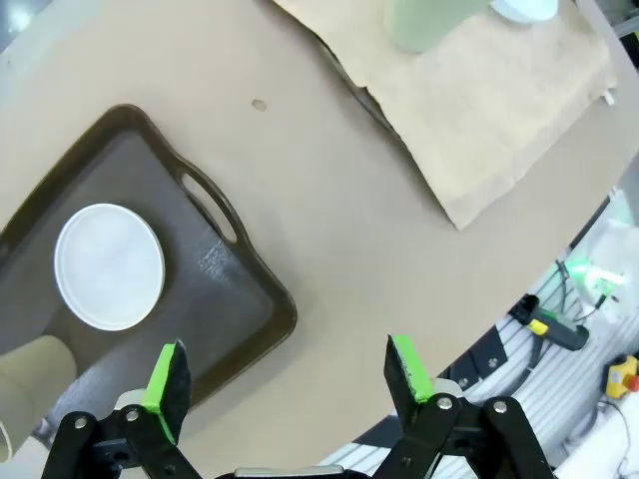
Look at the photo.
Which is the more distant of the spot at (x=191, y=365) and the spot at (x=78, y=307)?
Answer: spot at (x=191, y=365)
From this vantage point, how far off is the spot at (x=519, y=273)? [inches] Digits only.
Answer: 15.3
How far does the camera sit from the spot at (x=232, y=119)? [inches] Digits only.
Answer: 13.4
Tell me the distance between the spot at (x=450, y=219) and the spot at (x=78, y=307). [inches] Digits only.
Answer: 15.1
Please identify which of the spot at (x=551, y=151) and the spot at (x=142, y=15) is nearest the camera.
Answer: spot at (x=142, y=15)
what depth is the spot at (x=450, y=219) at
[inches] Digits only.
Answer: 14.3
